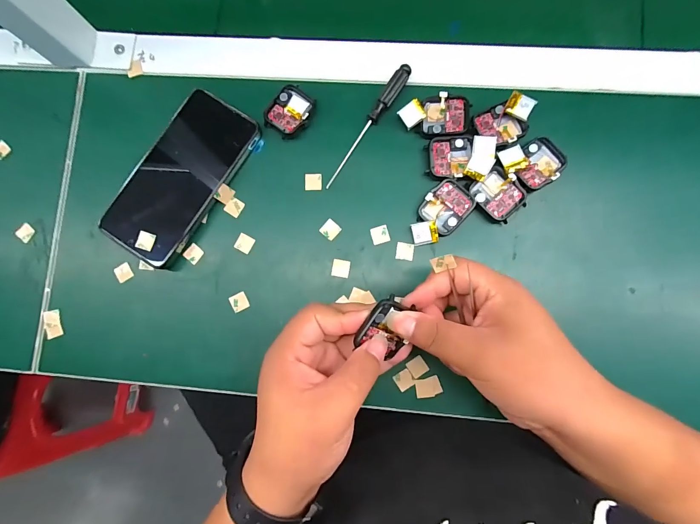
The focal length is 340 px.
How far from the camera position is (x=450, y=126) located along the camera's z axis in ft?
1.01

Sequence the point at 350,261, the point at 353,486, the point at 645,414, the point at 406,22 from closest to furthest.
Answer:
the point at 645,414
the point at 353,486
the point at 350,261
the point at 406,22

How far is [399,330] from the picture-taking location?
23.4cm

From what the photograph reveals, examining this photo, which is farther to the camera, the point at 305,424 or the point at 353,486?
the point at 353,486

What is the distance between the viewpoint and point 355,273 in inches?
12.23

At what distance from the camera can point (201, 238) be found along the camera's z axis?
324mm

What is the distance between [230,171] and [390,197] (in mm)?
151

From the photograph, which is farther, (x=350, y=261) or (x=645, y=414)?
(x=350, y=261)

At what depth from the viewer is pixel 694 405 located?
30.2 centimetres

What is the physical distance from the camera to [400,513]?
224mm

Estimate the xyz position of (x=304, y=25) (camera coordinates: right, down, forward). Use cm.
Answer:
(-7.4, -38.5, 55.5)

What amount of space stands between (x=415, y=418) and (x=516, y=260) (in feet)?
0.56

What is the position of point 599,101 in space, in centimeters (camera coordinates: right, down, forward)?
(23.0, -14.8, 31.4)

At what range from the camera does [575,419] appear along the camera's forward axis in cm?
19.7

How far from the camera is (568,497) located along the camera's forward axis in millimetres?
206

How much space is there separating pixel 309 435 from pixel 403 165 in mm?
233

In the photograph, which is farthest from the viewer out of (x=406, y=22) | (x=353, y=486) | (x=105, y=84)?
(x=406, y=22)

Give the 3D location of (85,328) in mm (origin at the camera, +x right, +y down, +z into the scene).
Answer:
(-248, 63, 321)

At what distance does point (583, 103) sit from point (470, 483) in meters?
0.34

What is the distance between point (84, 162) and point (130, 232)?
0.10m

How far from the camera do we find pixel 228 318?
1.020 ft

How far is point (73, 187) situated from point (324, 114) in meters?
0.26

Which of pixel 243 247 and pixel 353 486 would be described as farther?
pixel 243 247
